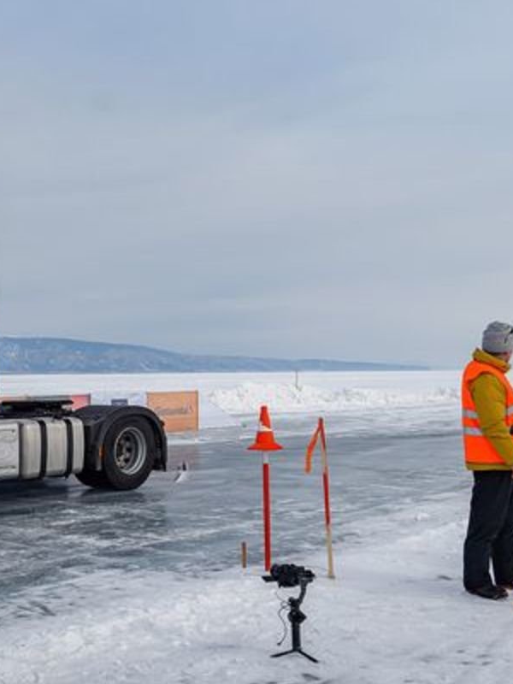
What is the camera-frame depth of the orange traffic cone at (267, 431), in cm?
727.0
